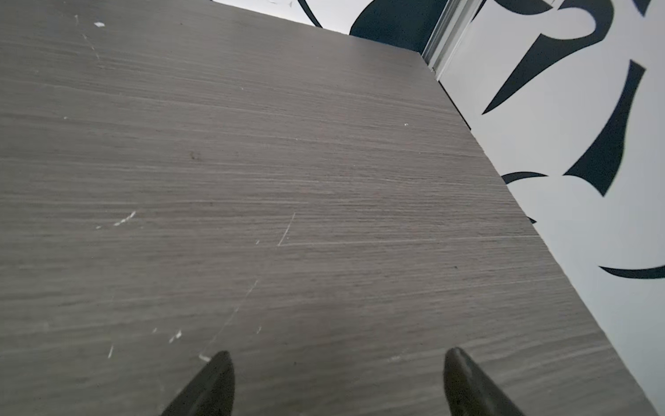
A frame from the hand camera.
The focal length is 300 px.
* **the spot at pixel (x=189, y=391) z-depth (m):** 0.078
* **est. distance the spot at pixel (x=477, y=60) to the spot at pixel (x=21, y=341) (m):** 0.511
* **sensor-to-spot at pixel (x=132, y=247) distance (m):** 0.168
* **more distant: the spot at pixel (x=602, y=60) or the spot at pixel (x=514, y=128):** spot at pixel (x=514, y=128)
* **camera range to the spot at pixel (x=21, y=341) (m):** 0.135
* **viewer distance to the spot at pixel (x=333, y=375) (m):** 0.158
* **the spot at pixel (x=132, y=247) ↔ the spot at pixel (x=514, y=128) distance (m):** 0.409
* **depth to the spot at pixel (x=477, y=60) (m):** 0.415
